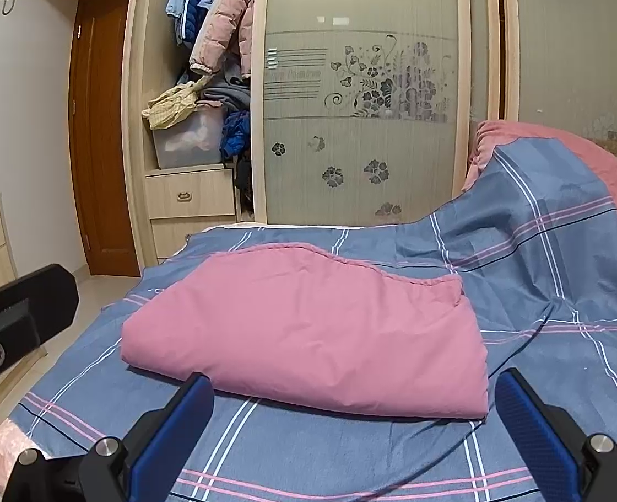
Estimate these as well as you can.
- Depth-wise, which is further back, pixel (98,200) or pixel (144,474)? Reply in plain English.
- Between pixel (98,200) and pixel (144,474), the one lying at greater depth is pixel (98,200).
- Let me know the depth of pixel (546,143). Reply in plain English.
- The camera sees pixel (546,143) at a depth of 786 mm.
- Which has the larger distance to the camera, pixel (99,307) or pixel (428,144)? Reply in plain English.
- Of pixel (99,307) and pixel (428,144), the one sitting further away is pixel (99,307).
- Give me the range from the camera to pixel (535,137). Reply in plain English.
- The camera sees pixel (535,137) at a depth of 828 mm.
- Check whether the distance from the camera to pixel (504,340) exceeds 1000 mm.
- No.
